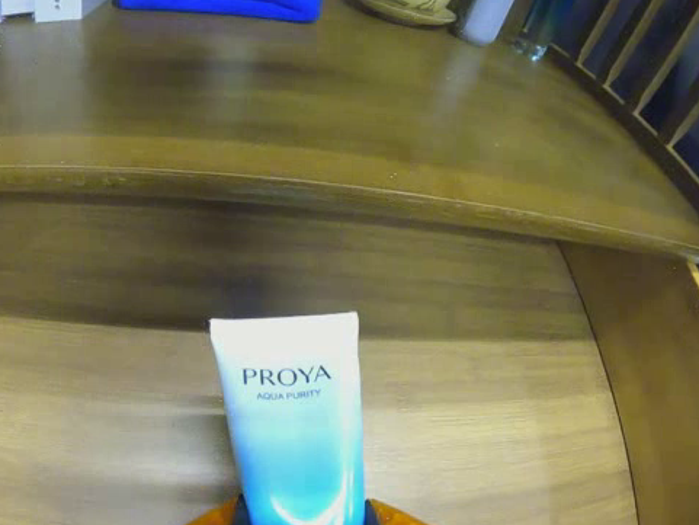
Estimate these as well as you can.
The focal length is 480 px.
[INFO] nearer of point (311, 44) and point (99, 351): Point (99, 351).
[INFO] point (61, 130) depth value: 15.6 cm.
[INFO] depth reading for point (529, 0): 39.0 cm.
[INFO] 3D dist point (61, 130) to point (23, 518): 20.0 cm.
